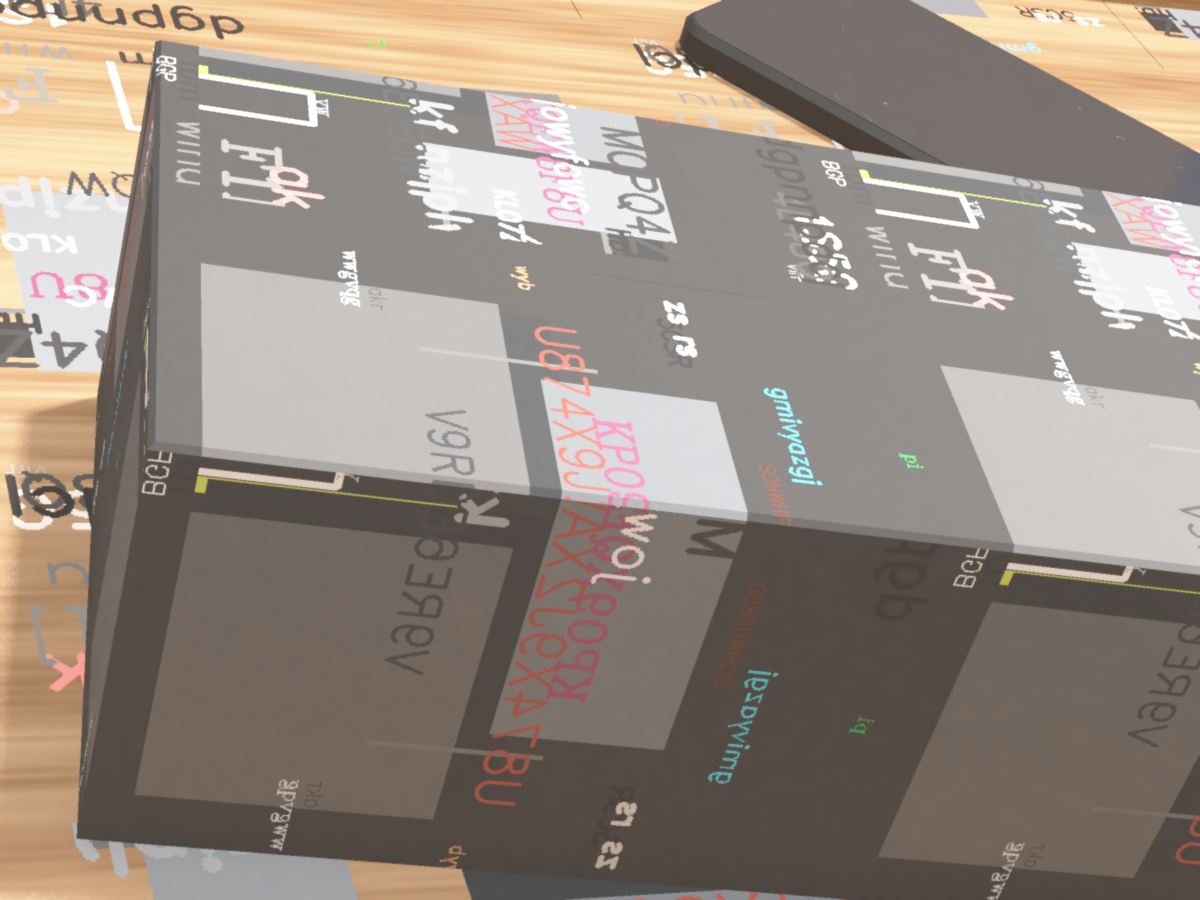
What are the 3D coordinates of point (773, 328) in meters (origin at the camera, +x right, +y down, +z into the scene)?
(0.024, -0.017, 0.350)

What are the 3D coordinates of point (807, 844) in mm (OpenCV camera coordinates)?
(29, 56, 350)

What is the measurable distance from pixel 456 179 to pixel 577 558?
0.074 meters

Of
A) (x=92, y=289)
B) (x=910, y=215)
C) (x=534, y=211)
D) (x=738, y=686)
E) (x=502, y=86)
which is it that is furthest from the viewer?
(x=502, y=86)

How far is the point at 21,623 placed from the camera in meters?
0.362

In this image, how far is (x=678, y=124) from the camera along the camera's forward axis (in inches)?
15.44

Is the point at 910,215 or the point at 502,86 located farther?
the point at 502,86

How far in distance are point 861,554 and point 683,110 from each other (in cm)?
24.5

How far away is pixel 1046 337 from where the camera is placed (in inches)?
14.46

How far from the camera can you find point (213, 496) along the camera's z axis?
299 millimetres

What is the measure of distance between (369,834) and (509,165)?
3.97 inches

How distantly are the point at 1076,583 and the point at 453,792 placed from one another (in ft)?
0.287

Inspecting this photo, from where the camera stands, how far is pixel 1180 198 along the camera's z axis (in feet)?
1.820

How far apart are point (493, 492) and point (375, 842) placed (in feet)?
0.203

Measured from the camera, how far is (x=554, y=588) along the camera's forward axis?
0.315 meters

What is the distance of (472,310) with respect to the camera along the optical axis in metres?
0.334

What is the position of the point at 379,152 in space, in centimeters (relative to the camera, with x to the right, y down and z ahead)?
(-3.2, -4.3, 36.1)

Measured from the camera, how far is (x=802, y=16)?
0.582m

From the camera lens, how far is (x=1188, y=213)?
41.3cm

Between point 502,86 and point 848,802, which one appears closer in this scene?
point 848,802

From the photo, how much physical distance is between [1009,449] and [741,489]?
0.045m

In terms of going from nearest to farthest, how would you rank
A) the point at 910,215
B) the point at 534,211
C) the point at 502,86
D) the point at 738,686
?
the point at 738,686 → the point at 534,211 → the point at 910,215 → the point at 502,86

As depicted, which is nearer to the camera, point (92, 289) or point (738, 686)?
point (738, 686)
